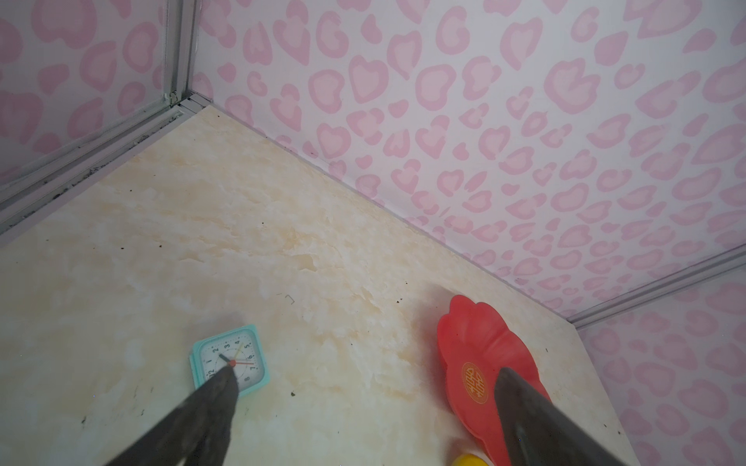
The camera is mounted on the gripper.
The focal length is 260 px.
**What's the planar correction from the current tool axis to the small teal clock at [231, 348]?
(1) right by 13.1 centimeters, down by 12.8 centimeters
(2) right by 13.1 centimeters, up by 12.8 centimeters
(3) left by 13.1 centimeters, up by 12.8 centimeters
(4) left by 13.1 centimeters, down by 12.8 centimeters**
4

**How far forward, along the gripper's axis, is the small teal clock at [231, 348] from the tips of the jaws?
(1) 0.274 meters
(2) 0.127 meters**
2

